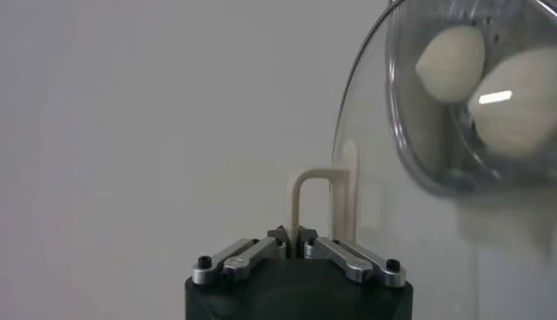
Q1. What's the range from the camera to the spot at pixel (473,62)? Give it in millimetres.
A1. approx. 264 millimetres

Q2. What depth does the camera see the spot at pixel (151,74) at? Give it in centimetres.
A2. approx. 53.7 centimetres

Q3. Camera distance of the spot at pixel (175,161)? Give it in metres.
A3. approx. 0.543 metres

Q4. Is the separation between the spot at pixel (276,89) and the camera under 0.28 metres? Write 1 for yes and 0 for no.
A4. 0

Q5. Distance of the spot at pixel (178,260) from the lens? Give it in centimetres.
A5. approx. 54.5 centimetres

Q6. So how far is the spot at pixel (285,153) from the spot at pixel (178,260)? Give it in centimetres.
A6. approx. 28.8 centimetres

